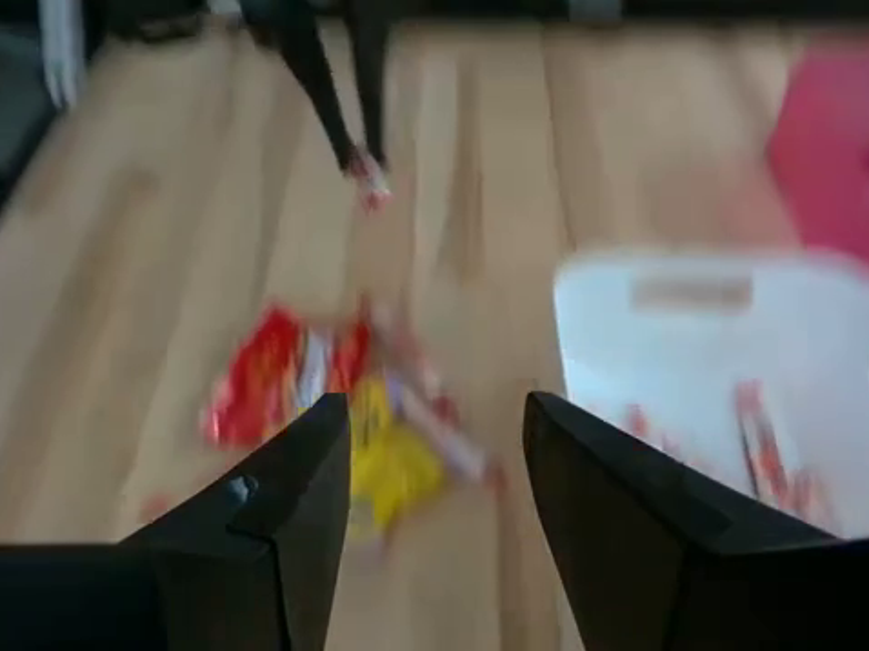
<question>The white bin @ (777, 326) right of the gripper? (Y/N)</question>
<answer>Y</answer>
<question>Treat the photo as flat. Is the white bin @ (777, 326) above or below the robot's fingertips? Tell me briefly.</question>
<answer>The white bin @ (777, 326) appears above the robot's fingertips in the photo.</answer>
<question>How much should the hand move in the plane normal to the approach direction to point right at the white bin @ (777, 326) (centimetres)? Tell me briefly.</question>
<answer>It's 16.9 centimeters right and 4.3 centimeters down.</answer>
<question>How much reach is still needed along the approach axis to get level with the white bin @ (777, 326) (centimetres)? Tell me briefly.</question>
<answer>About 16.4 centimeters, forward only.</answer>
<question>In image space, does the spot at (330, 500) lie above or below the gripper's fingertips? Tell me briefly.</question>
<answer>In the picture, the spot at (330, 500) is below the gripper's fingertips.</answer>
